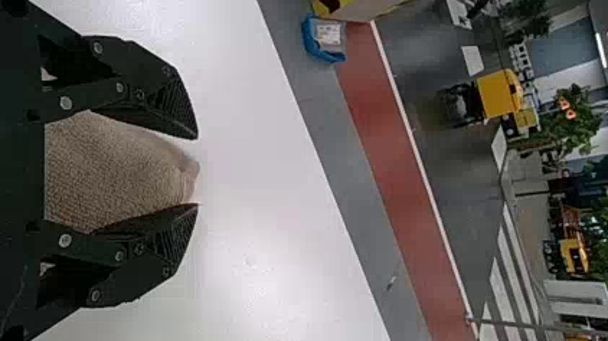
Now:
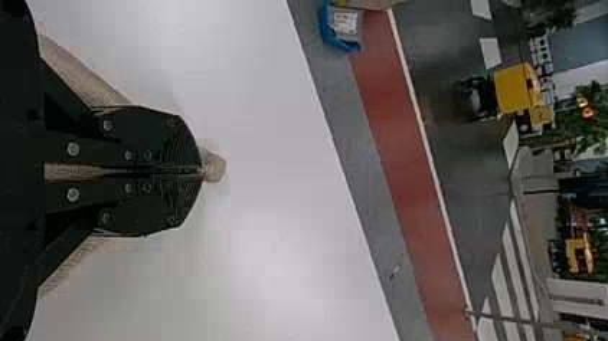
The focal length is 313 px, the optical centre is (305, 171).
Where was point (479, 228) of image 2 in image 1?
[473, 232]
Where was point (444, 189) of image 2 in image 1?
[436, 195]
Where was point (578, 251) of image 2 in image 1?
[573, 250]
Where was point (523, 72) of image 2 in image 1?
[506, 78]
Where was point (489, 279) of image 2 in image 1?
[487, 284]
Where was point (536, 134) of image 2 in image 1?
[523, 137]
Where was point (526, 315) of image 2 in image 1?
[527, 319]
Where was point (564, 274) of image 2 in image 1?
[560, 274]
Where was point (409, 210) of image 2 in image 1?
[403, 218]
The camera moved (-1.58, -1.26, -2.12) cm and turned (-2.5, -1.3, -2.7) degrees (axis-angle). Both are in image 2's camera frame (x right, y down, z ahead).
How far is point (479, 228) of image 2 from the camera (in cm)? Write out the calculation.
Match in image 1: (473, 232)
Lens distortion: small
With the camera's turn undone = (473, 232) rotated by (2.5, 1.3, 2.7) degrees = (478, 227)
Disparity in x = 478 - 479 = -1 px, too small to triangulate
Depth ~ 367.6 cm
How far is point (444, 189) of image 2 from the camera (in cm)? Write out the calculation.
Match in image 1: (436, 195)
Lens distortion: small
With the camera's turn undone = (436, 195) rotated by (2.5, 1.3, 2.7) degrees = (443, 188)
Disparity in x = 443 - 444 = -1 px, too small to triangulate
Depth ~ 297.0 cm
